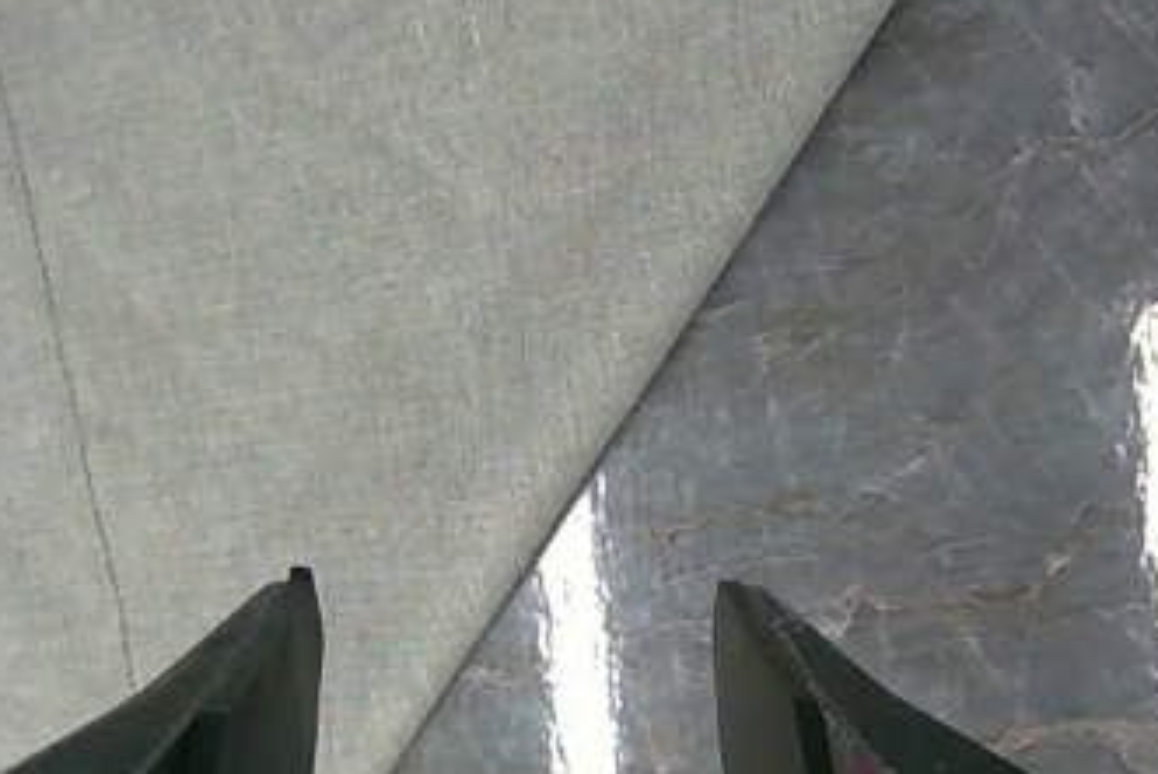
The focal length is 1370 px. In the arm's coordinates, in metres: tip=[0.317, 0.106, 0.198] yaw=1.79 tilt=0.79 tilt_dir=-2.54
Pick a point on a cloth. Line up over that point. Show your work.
Cloth: at (246, 103)
Going straight down, the gripper lands at: (801, 397)
Gap right in the image ≈ -0.144 m
Gap up in the image ≈ 0.072 m
Image right, in the arm's axes = (cos(yaw), sin(yaw)) = (cos(1.79), sin(1.79)) = (-0.217, 0.976)
Image up, in the arm's axes = (-sin(yaw), cos(yaw)) = (-0.976, -0.217)
Move = gap right × image right + gap up × image up = -0.144 × (-0.217, 0.976) + 0.072 × (-0.976, -0.217) = (-0.039, -0.156) m
Target = tip + move = (0.317, 0.106) + (-0.039, -0.156) = (0.278, -0.050) m
Length of the move = √((-0.039)² + (-0.156)²) = 0.161 m
Lined up already (within 0.02 m)? 0.161 ≥ 0.02, so no
